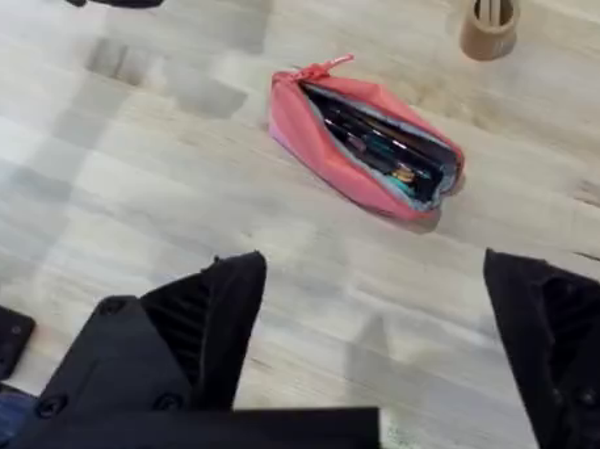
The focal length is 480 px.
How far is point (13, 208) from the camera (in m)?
0.553
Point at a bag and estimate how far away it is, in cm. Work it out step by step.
Pixel: (364, 137)
Opposite edges: (282, 71), (440, 206)
Size in pixels = sqrt((440 - 282)**2 + (206 - 71)**2) = 208 px
True size ~ 21.4 cm
Distance = focal length * true size / size in pixels = 480 * 21.4 / 208 = 49.4 cm
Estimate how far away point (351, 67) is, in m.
0.582
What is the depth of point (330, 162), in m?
0.487
